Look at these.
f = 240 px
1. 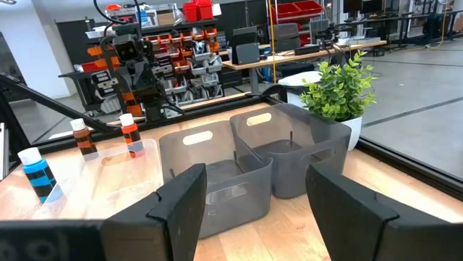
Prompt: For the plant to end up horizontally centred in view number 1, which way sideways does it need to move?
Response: left

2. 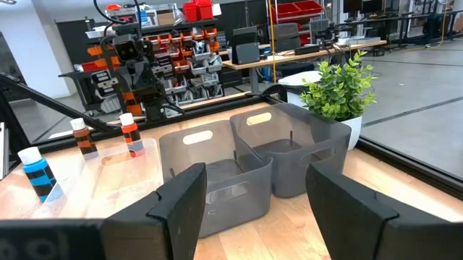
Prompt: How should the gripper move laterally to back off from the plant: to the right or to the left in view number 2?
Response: left

